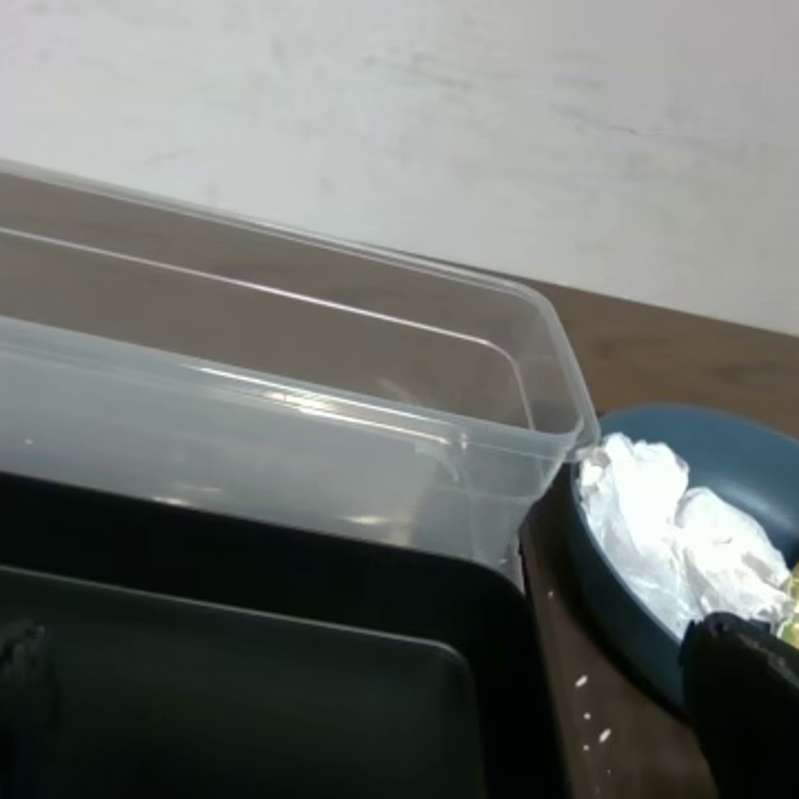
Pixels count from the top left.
Would you say the black tray at <163, 644> or the plate at <740, 462> is farther from the gripper's fingertips?
A. the plate B. the black tray
A
Locate the tub at <143, 354> first; is the plate at <740, 462> on its left or right side in the image?
A. right B. left
A
Which way does the tub at <143, 354> need to move relative to the camera to reach the plate at <740, 462>, farther or closer?
A. closer B. farther
B
On screen, is the black tray at <163, 644> positioned down or up compared with the tub at <143, 354>?
A. down B. up
A
